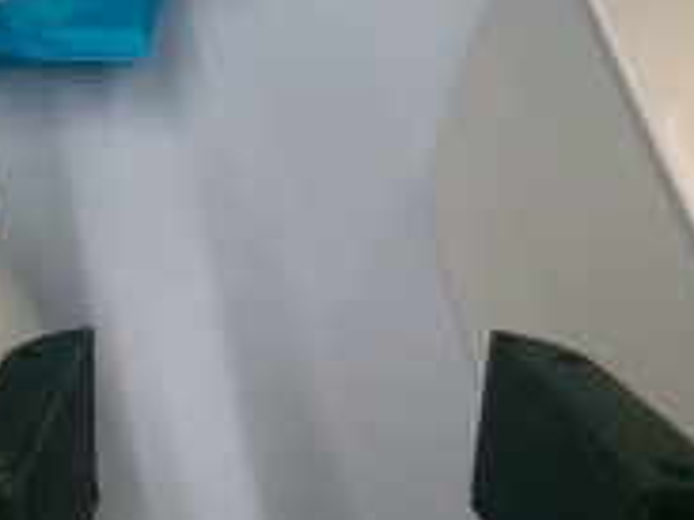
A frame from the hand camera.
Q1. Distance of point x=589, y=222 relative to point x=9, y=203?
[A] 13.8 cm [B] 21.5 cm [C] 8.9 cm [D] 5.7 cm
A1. [B] 21.5 cm

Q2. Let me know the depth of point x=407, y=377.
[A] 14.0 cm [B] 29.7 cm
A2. [B] 29.7 cm

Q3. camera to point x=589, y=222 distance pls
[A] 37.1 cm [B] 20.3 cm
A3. [B] 20.3 cm

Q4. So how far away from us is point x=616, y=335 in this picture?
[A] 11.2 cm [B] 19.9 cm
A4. [B] 19.9 cm

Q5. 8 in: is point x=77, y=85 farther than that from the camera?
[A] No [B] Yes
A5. [B] Yes

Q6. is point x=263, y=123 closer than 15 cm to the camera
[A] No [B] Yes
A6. [A] No

